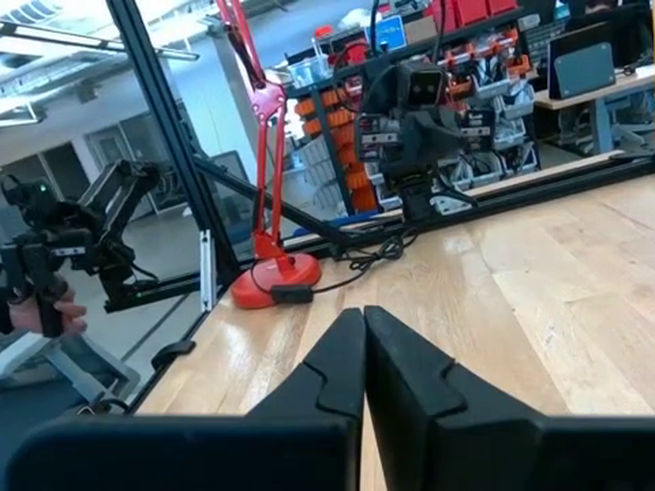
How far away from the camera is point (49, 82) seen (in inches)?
182.42

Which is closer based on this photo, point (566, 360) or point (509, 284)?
point (566, 360)

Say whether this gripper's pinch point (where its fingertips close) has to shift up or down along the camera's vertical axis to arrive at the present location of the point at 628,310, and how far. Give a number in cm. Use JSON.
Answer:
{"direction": "down", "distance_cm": 3.8}

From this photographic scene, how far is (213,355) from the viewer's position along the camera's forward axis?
566mm

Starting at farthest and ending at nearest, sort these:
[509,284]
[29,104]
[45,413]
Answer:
1. [29,104]
2. [45,413]
3. [509,284]

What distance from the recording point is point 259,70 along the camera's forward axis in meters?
0.619

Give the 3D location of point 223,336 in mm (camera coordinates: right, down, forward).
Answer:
(-146, 127, 612)

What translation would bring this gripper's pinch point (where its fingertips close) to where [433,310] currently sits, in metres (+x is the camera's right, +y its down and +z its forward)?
(0.111, 0.054, 0.390)

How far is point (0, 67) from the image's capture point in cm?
435.3

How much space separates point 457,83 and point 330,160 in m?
0.986

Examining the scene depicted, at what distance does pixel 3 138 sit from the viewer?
4.624 m

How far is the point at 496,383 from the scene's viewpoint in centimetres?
35.8

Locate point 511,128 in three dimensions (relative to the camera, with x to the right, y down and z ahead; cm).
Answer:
(90.3, -57.5, 219.2)

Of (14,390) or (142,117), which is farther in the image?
(142,117)

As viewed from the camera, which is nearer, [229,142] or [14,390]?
[14,390]

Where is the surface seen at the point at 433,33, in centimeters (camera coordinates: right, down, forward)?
(51.5, -103.6, 216.3)

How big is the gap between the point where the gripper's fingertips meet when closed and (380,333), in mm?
22

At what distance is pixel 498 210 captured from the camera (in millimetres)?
726

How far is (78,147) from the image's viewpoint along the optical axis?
15.718ft

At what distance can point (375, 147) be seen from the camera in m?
0.542

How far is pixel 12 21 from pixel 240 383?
431.1cm

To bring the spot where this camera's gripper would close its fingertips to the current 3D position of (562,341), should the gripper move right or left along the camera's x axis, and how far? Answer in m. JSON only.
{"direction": "right", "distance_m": 0.195}

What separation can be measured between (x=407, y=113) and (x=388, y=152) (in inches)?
2.05

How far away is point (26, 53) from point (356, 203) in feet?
12.808

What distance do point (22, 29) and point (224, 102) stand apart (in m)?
1.858

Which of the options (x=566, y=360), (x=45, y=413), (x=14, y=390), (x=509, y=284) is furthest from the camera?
(x=14, y=390)

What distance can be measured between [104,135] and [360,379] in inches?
216.45
